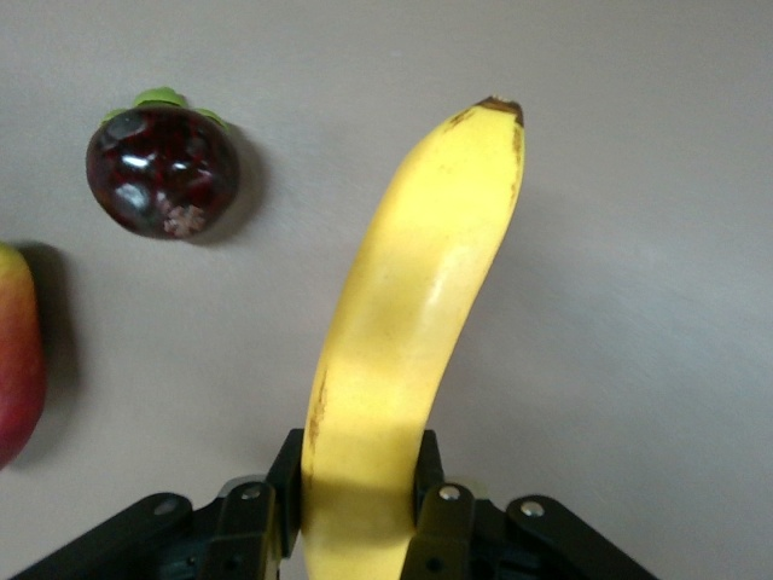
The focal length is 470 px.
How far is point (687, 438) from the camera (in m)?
0.253
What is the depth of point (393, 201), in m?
0.119
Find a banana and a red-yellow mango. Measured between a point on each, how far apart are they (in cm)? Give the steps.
Banana: at (417, 277), depth ~ 11.4 cm
Red-yellow mango: at (13, 363), depth ~ 21.1 cm
Gap across the image ~ 18.1 cm
Depth gap = 21.1 - 11.4 = 9.7 cm
Total distance = sqrt(gap across the image**2 + depth gap**2) = sqrt(18.1**2 + 9.7**2) = 20.5 cm
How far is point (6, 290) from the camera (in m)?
0.210
